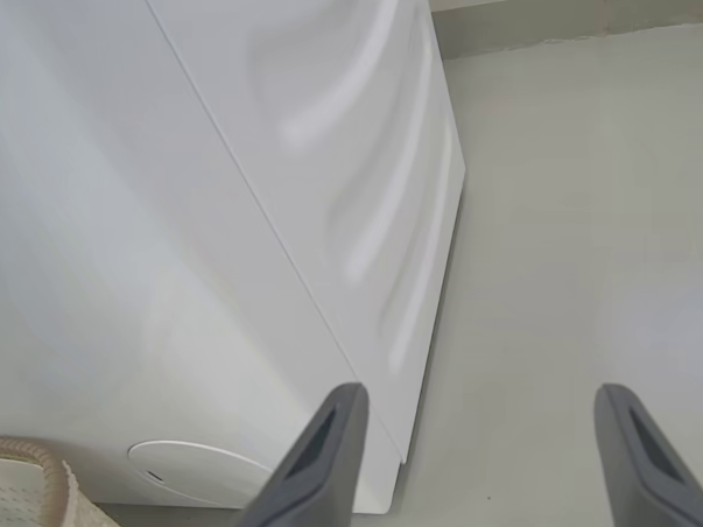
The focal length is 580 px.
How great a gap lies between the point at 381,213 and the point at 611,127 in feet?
1.290

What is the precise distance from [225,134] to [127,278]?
0.068 metres

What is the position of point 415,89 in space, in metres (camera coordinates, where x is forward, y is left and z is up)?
(0.488, -0.055, 0.143)

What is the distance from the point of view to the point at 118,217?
219mm

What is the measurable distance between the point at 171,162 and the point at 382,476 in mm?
239

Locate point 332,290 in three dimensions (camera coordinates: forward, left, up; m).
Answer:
(0.325, 0.009, -0.015)

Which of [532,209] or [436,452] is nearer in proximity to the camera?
[436,452]

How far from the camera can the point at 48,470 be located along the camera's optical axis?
352mm

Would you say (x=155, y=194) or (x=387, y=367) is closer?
(x=155, y=194)

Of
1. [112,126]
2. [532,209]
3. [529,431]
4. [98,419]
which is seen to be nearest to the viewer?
[112,126]

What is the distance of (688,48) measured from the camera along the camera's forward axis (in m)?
0.720

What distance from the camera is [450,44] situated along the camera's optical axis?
0.875 meters

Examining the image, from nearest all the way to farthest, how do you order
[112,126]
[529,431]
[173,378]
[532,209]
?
[112,126] < [173,378] < [529,431] < [532,209]

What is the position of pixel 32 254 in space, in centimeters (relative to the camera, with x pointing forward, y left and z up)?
(24.8, 12.0, 0.3)

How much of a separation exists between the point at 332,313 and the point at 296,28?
0.477 feet

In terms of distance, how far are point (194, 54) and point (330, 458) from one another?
0.624 feet

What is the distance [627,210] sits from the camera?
1.757 feet

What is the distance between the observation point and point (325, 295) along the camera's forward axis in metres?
0.316

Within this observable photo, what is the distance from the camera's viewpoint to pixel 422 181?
1.603ft

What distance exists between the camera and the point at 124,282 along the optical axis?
24.7 centimetres

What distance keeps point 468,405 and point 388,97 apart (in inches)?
9.34

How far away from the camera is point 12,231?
240 mm
